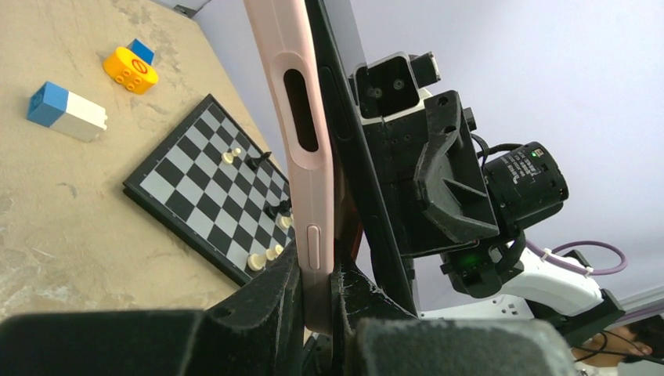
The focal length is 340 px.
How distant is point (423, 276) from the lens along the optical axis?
2.577 feet

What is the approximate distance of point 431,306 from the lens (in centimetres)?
78.9

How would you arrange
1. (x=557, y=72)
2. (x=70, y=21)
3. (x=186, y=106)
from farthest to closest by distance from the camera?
(x=557, y=72) → (x=186, y=106) → (x=70, y=21)

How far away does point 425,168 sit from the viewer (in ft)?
0.502

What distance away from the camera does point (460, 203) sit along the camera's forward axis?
194mm

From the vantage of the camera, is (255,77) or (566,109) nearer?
(566,109)

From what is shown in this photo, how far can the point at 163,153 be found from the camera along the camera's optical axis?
457 millimetres

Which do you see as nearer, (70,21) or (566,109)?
(70,21)

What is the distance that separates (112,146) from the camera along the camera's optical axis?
41.4cm

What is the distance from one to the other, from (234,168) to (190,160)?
0.099 meters

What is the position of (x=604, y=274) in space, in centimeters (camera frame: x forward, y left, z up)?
(64.0, -51.3, -16.1)

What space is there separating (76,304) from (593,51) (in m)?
0.874

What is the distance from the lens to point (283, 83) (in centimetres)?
7.8

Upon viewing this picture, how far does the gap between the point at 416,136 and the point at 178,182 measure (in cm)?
35.1

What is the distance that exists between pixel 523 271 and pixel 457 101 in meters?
0.244

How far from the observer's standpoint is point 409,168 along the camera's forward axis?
21.9cm

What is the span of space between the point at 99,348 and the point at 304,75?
0.063m

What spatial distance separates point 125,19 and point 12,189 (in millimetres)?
392

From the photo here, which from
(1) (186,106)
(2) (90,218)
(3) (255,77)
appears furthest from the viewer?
(3) (255,77)

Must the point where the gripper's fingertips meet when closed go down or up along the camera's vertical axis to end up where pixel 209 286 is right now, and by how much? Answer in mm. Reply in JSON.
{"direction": "down", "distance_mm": 101}

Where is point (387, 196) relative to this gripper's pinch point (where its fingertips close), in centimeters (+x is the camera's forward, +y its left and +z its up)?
(3.7, -3.6, 2.1)

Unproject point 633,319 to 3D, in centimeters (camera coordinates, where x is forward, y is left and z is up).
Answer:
(64.6, -57.5, -24.9)

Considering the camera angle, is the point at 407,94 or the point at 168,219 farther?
the point at 168,219

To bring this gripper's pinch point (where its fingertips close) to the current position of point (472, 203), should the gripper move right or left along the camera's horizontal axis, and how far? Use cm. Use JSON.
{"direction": "right", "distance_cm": 8.7}

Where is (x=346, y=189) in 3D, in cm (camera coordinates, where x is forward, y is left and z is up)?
(12.0, -0.3, 0.1)

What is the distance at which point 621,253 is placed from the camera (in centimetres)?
65.7

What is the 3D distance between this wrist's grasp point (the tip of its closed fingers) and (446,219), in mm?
62
